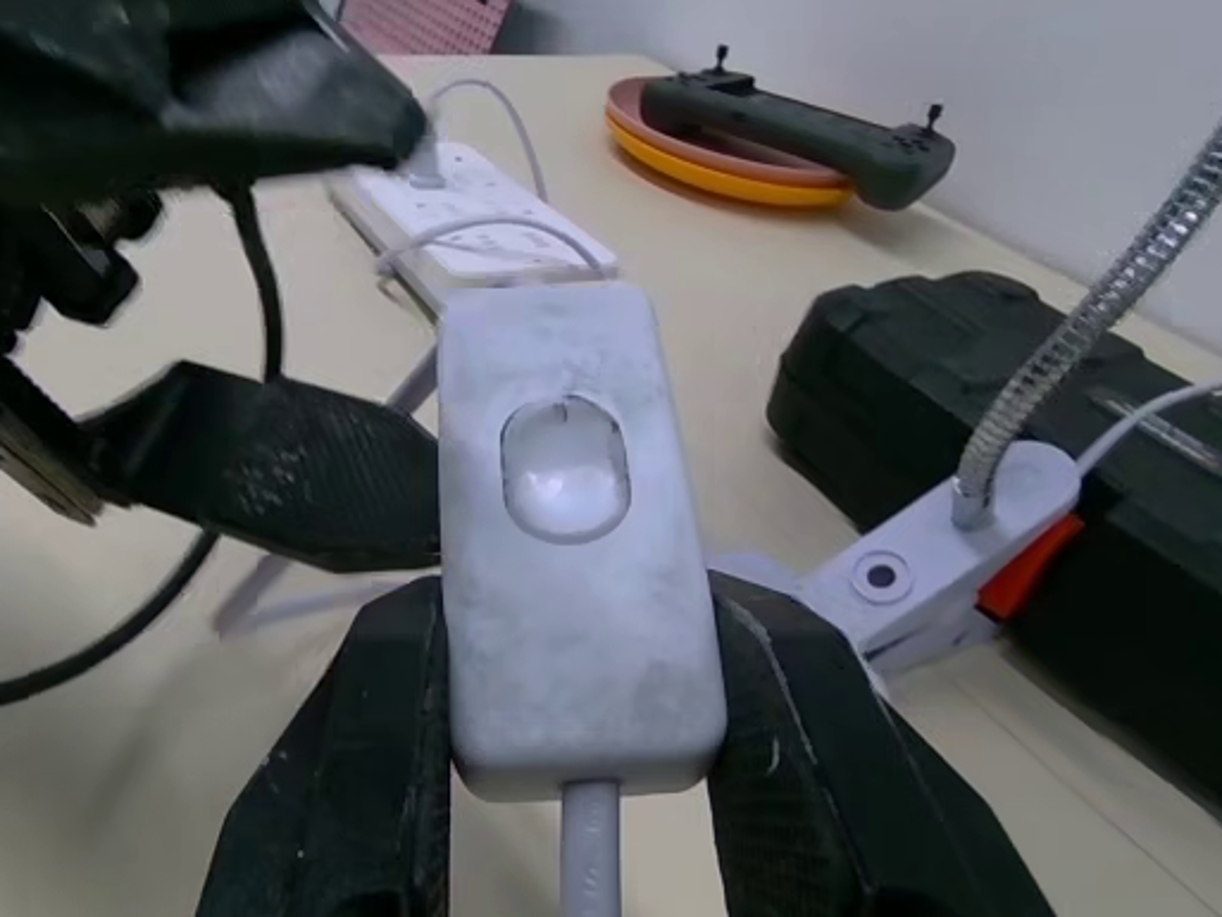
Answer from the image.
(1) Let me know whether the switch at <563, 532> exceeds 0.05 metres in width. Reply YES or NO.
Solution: NO
